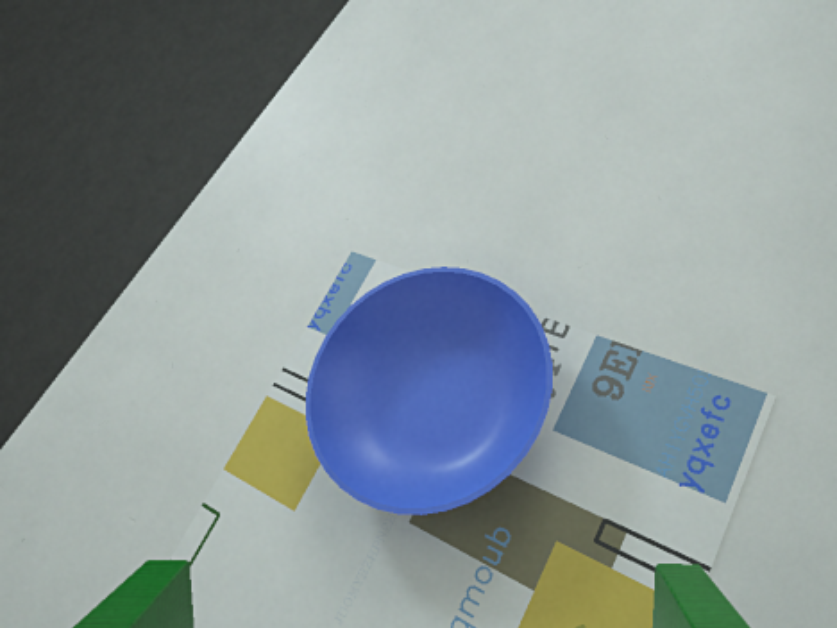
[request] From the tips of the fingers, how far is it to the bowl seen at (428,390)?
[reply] About 22.3 cm
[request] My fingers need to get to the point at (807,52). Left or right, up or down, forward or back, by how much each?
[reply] 20.9 cm to the right, then 18.7 cm up, then 27.8 cm forward
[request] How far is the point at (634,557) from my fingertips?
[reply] About 18.9 cm
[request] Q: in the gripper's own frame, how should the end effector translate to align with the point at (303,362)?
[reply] 9.2 cm to the left, then 0.4 cm up
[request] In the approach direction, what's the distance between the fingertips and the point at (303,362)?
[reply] About 26.1 cm
